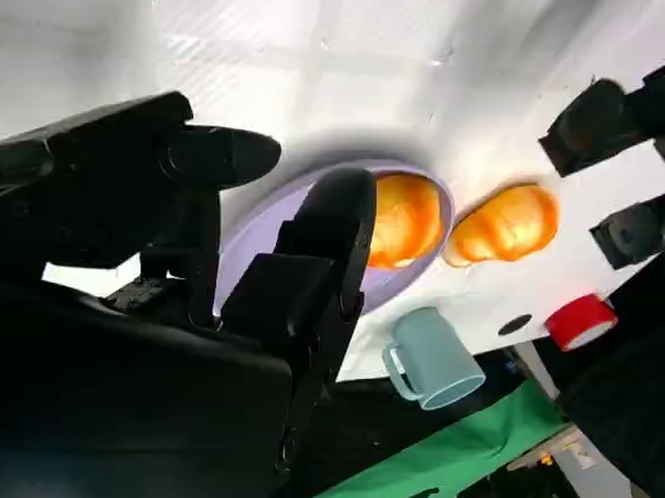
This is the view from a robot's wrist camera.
### How wide is the red tape roll, for grasping purposes? No need to be exact.
About 10 cm

### From the camera's point of view, which is nearer: the red tape roll or the plate?
The plate

